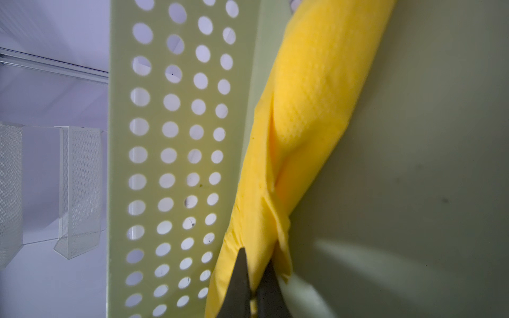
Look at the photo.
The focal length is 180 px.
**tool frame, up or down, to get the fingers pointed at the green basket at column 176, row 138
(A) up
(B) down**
A

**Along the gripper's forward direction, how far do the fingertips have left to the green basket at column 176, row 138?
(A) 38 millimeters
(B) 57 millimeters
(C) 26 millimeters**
A

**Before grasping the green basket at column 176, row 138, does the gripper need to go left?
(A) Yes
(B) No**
A

